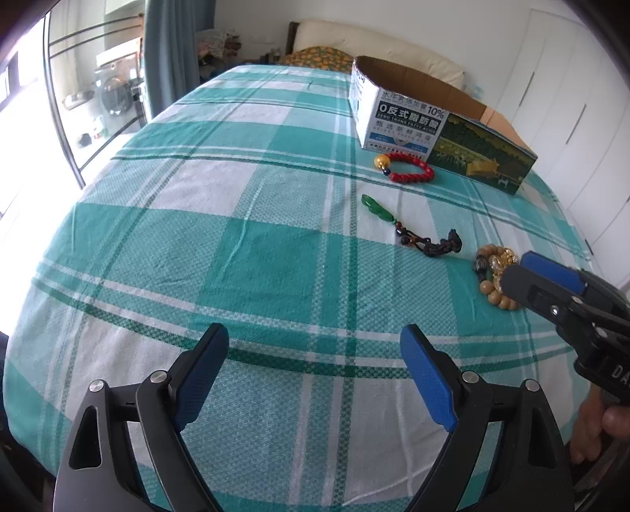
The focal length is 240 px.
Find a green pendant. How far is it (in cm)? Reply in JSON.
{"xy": [375, 208], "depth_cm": 19.1}
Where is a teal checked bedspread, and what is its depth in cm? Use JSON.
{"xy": [228, 214], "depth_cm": 17.2}
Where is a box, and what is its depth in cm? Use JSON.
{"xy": [403, 111], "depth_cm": 21.5}
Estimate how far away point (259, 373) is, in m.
0.113
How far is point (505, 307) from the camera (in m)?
0.154
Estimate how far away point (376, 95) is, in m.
0.206
